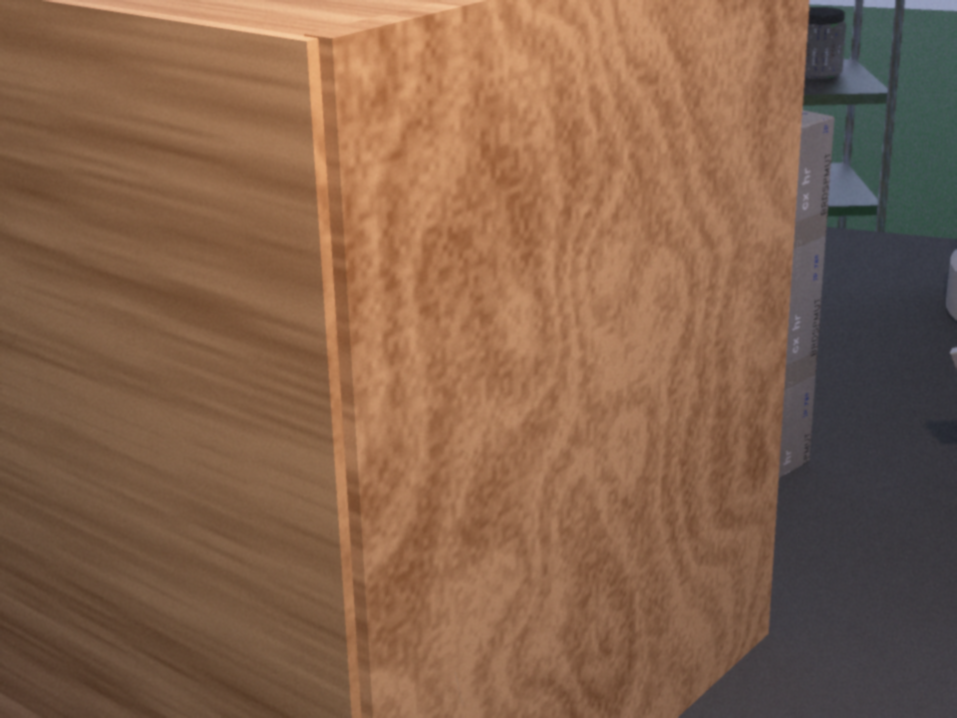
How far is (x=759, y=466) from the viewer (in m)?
0.545

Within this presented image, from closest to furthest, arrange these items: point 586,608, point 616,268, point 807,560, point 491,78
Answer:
point 491,78 → point 616,268 → point 586,608 → point 807,560

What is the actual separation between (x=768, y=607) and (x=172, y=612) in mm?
250

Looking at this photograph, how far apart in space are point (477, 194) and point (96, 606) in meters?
0.184

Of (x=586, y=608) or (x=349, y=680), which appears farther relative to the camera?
(x=586, y=608)

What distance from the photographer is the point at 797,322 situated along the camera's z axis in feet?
2.222

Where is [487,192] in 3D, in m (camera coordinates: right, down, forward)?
(0.002, -0.042, 0.379)

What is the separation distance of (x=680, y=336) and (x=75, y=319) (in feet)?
0.607

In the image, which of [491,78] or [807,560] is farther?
[807,560]

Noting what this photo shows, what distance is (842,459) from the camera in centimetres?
72.1

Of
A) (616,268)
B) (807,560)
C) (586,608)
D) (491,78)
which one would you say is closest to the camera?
(491,78)

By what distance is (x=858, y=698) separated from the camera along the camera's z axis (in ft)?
1.799

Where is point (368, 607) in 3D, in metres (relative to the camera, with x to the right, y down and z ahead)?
(-0.028, 0.063, 0.381)

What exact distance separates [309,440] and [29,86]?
0.121 meters

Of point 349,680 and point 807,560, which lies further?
point 807,560

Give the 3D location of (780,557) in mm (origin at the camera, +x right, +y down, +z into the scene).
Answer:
(128, 84, 639)

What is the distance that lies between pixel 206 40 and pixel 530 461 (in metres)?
0.151

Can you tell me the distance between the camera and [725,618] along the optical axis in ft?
1.813

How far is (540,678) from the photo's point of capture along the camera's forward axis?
45.7 cm

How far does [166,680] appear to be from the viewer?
0.446m

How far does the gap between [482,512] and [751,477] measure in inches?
6.39

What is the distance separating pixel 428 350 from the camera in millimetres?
375

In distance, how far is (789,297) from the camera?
53.1 centimetres
